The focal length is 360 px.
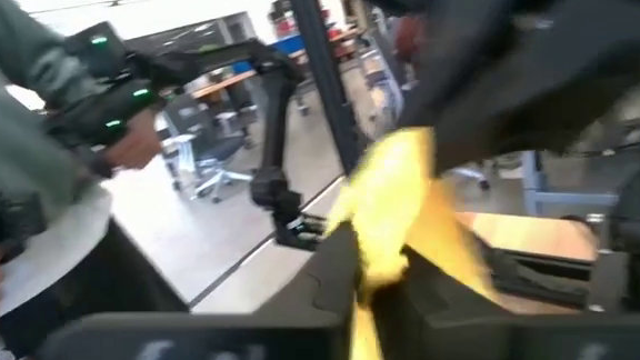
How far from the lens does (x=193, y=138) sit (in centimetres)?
382.3

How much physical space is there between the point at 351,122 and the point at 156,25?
499.9cm

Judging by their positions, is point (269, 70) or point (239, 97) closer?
point (269, 70)

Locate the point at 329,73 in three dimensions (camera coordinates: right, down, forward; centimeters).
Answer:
(1.3, -13.9, 47.2)

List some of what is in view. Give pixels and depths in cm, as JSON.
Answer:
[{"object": "yellow towel", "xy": [403, 205], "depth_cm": 9.2}]

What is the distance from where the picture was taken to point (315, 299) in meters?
0.06

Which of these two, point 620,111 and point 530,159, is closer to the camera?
point 620,111

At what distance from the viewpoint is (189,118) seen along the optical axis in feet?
12.44

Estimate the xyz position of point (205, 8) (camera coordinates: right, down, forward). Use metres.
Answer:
(-1.510, -2.259, 4.752)

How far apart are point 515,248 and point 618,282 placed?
6.62 inches

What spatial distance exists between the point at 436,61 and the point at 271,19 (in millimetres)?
5448

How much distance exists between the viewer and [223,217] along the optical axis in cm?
328.2

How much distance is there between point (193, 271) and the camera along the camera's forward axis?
256.8 centimetres

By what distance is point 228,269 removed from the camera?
2.45 meters

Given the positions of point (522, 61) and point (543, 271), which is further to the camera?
point (543, 271)

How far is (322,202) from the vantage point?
2.79 meters

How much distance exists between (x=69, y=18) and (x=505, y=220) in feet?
17.30

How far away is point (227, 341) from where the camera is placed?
0.03m
